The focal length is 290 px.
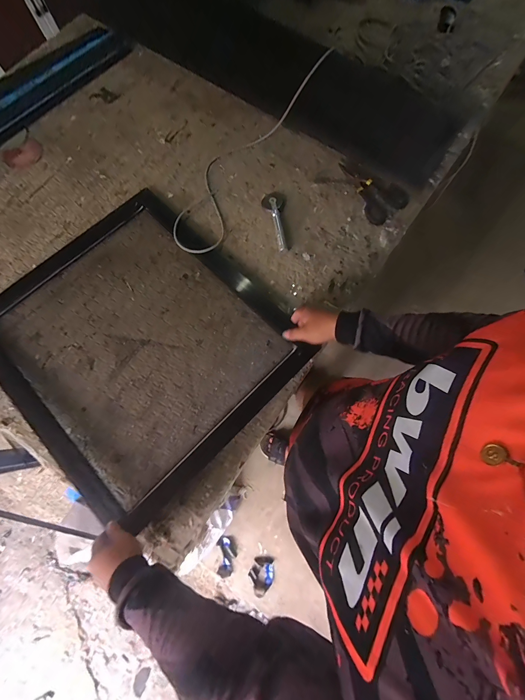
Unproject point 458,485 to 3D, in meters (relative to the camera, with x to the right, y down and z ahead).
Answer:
(0.136, 0.094, 0.202)

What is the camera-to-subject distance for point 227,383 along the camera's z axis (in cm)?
62.9

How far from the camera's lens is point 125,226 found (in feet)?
2.354

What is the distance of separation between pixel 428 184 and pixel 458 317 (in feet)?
1.654

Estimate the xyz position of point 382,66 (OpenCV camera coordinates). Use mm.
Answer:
(323, -765, 783)

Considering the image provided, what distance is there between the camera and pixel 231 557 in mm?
1248

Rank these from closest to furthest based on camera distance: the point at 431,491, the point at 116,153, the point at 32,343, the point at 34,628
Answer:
the point at 431,491 → the point at 32,343 → the point at 116,153 → the point at 34,628

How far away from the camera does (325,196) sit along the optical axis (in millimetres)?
741

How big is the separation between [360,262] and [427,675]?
685 millimetres

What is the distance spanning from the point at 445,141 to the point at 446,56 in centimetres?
26.6

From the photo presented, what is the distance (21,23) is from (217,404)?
6.143 ft

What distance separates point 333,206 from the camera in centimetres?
73.6

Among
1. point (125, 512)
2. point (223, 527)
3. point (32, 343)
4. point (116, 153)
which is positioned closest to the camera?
point (125, 512)

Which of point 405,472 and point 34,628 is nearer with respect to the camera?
point 405,472

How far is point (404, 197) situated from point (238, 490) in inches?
49.41

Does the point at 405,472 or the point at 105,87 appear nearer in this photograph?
the point at 405,472

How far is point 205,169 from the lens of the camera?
0.758 metres

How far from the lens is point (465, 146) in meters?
0.782

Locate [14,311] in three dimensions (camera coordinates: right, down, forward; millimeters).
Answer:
(-560, -86, 655)

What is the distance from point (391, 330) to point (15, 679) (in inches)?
83.76

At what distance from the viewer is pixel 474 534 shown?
17.8 centimetres

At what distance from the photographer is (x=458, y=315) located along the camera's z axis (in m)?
0.439
